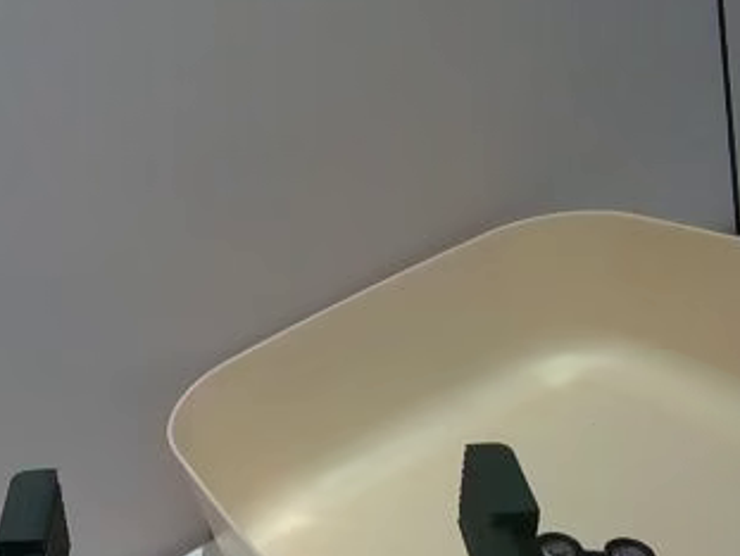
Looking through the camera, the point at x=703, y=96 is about 56.4 cm away.
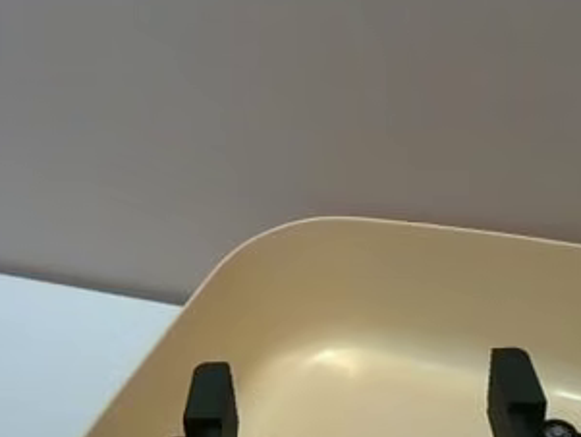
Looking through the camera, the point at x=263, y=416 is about 37.9 cm away.
